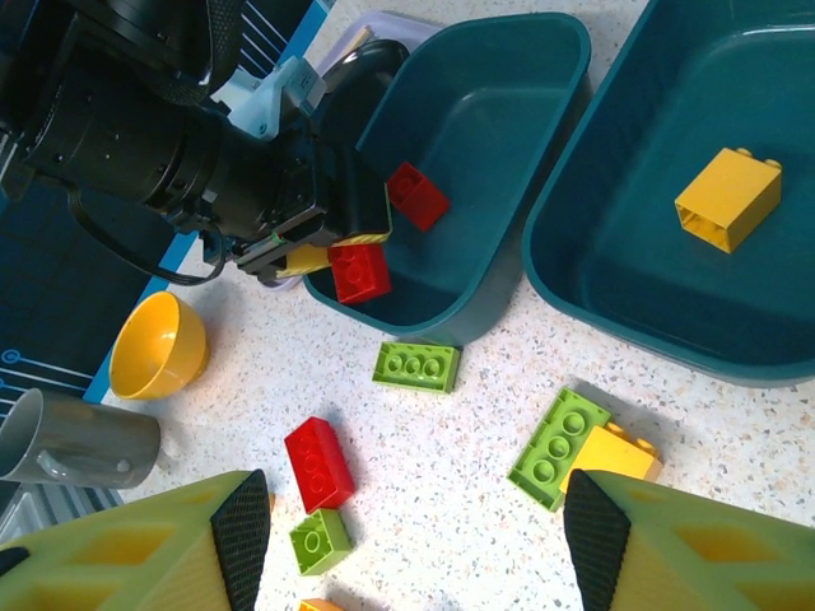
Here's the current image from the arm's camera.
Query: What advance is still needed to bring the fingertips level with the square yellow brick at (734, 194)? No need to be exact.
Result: Approximately 0.19 m
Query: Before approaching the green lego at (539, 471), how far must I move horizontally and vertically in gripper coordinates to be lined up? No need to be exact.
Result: 0.07 m right and 0.14 m down
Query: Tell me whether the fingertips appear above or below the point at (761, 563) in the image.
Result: Above
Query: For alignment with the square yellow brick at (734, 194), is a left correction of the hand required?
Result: No
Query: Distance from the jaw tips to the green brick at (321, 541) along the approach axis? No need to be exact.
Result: Approximately 0.16 m
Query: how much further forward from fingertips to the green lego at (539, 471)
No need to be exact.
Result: Approximately 0.15 m
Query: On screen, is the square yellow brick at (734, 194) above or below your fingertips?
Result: Above
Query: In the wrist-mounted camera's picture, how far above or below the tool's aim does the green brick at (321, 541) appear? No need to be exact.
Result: 0.21 m down
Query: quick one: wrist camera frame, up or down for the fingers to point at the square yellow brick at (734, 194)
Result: Up
